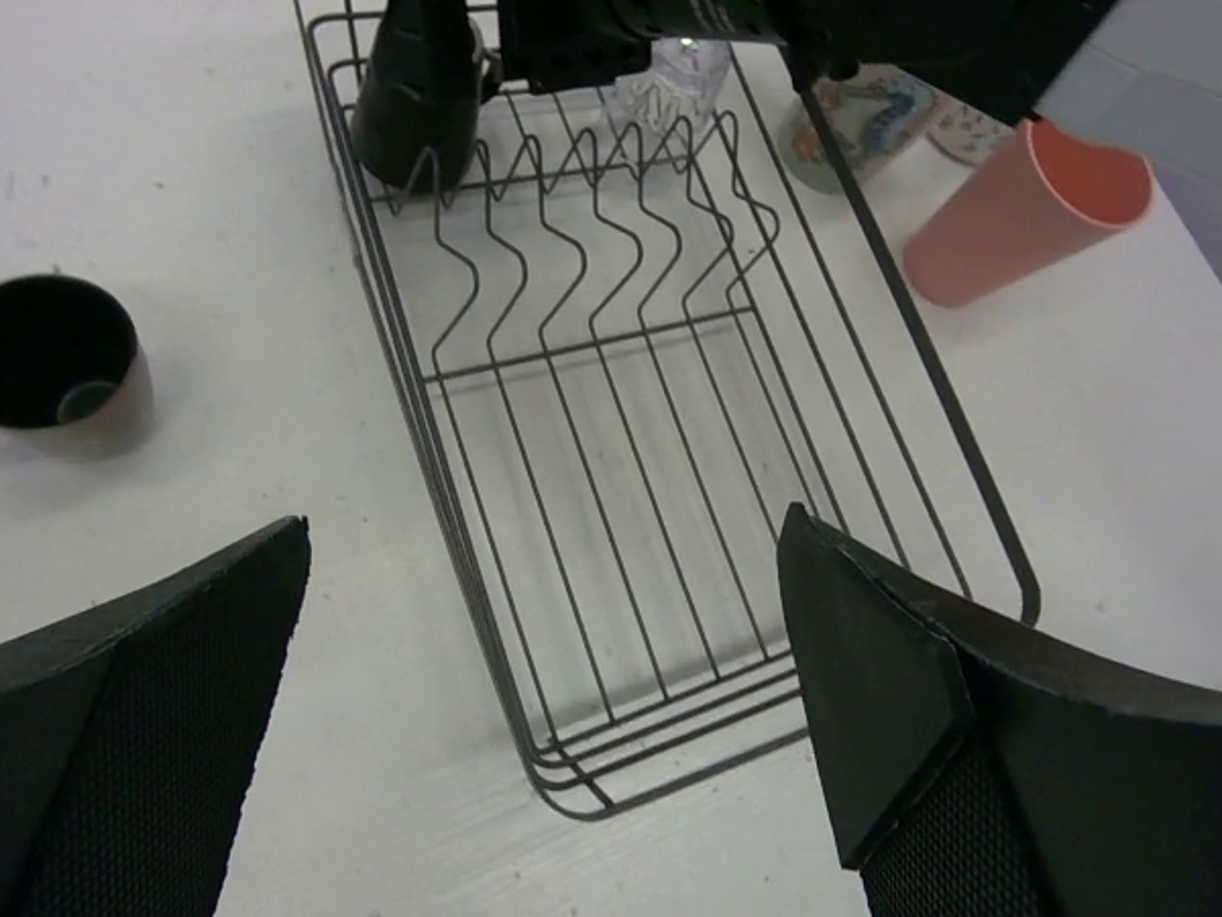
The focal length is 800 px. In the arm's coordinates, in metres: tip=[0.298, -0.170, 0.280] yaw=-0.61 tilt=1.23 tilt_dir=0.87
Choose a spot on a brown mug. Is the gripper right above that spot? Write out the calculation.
Brown mug: pixel (39, 357)
Spot straight below the gripper: (424, 678)
Error right in the picture ≈ -0.181 m
Error up in the picture ≈ 0.126 m
Picture right, in the arm's axes = (cos(yaw), sin(yaw)) = (cos(-0.61), sin(-0.61)) = (0.820, -0.573)
Picture up, in the arm's axes = (-sin(yaw), cos(yaw)) = (0.573, 0.820)
Move = error right * picture right + error up * picture up = -0.181 * (0.820, -0.573) + 0.126 * (0.573, 0.820) = (-0.076, 0.207) m
Target = tip + move = (0.298, -0.170) + (-0.076, 0.207) = (0.222, 0.037) m
Distance to move = sqrt((-0.076)^2 + 0.207^2) = 0.221 m
Lined up (within 0.02 m)? 0.221 >= 0.02, so no
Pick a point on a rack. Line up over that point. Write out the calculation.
Rack: pixel (603, 341)
Spot straight below the gripper: (424, 678)
Error right in the picture ≈ 0.088 m
Error up in the picture ≈ 0.191 m
Picture right, in the arm's axes = (cos(yaw), sin(yaw)) = (cos(-0.61), sin(-0.61)) = (0.820, -0.573)
Picture up, in the arm's axes = (-sin(yaw), cos(yaw)) = (0.573, 0.820)
Move = error right * picture right + error up * picture up = 0.088 * (0.820, -0.573) + 0.191 * (0.573, 0.820) = (0.182, 0.106) m
Target = tip + move = (0.298, -0.170) + (0.182, 0.106) = (0.480, -0.064) m
Distance to move = sqrt(0.182^2 + 0.106^2) = 0.211 m
Lined up before the move (within 0.02 m)? 0.211 >= 0.02, so no
